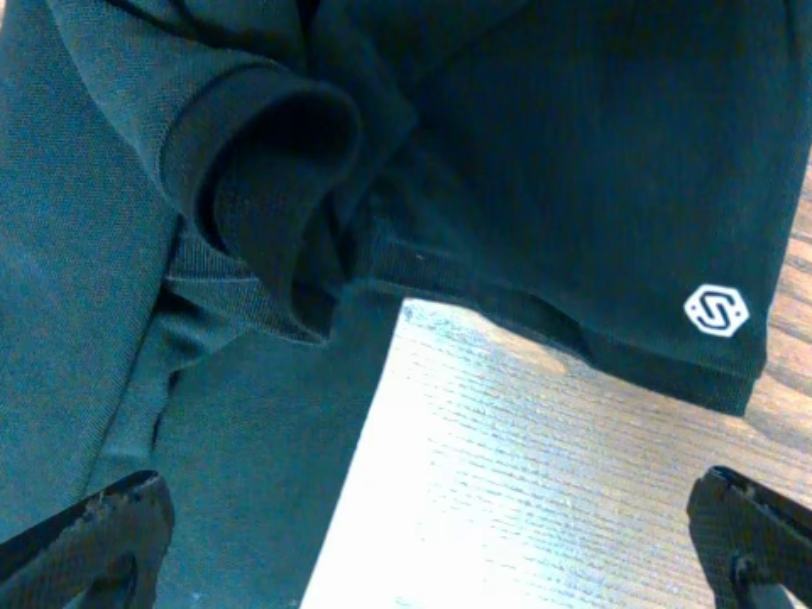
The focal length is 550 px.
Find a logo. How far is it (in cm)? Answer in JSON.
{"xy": [716, 307], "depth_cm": 18.0}
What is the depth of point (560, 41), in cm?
16.6
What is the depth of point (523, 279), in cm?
17.1
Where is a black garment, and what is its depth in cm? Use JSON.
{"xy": [523, 159], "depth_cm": 17.1}
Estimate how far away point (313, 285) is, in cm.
14.7
